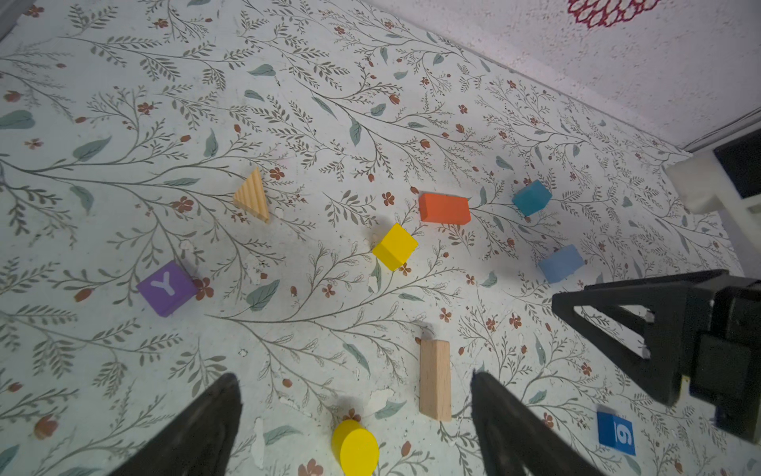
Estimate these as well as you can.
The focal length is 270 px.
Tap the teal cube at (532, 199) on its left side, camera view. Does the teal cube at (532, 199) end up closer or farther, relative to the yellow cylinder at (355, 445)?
farther
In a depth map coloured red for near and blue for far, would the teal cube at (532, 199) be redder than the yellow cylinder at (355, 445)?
no
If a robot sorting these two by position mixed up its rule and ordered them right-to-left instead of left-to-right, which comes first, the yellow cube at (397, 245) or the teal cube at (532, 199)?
the teal cube
